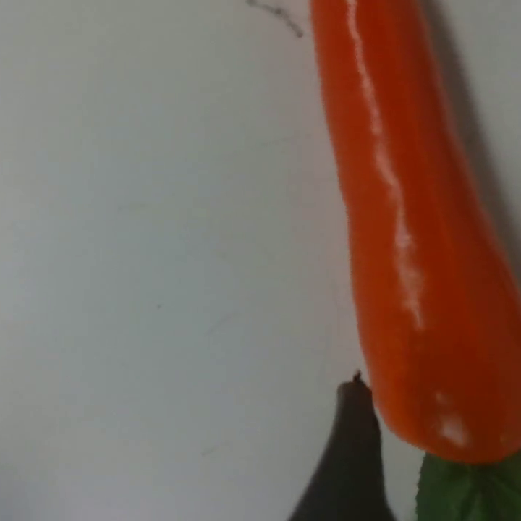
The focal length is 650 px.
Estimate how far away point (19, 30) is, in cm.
16.9
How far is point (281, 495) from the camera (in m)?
0.189
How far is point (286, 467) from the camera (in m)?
0.188
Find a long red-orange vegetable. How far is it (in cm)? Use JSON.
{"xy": [419, 254], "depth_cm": 15.1}
